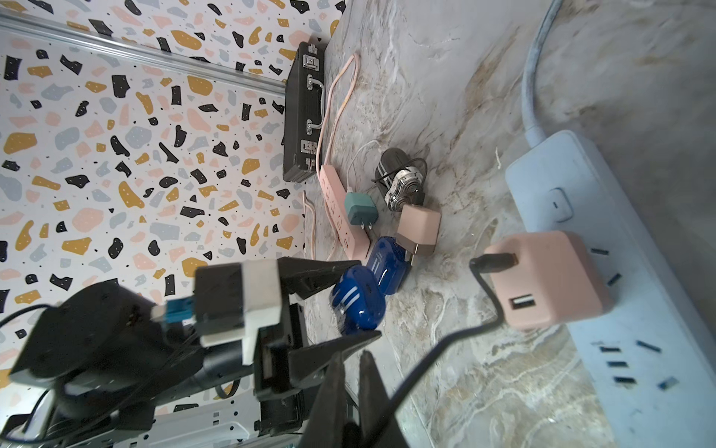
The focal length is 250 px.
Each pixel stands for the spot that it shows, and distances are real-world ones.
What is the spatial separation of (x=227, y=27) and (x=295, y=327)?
0.708 meters

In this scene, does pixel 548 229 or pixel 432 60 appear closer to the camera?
pixel 548 229

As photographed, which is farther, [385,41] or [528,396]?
[385,41]

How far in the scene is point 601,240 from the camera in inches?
5.02

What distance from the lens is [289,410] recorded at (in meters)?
0.449

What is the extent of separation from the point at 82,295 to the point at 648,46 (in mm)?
364

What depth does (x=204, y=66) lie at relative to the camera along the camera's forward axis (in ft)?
2.393

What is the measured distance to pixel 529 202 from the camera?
159mm

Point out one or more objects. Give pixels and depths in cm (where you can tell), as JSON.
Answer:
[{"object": "black cable", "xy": [445, 341]}, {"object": "pink adapter", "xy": [550, 279], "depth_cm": 11.4}]

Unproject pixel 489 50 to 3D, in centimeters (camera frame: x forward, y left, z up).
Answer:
(22.0, -12.0, 14.0)

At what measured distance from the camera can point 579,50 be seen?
0.161m

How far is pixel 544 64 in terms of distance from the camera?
0.590ft

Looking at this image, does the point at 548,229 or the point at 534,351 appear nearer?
the point at 548,229

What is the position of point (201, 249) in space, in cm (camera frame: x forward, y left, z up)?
(73.1, 43.8, -7.5)

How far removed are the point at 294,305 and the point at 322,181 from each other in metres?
0.312

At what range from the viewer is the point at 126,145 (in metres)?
0.670

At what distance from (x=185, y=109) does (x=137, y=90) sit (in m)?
0.115

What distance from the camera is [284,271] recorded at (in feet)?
0.726
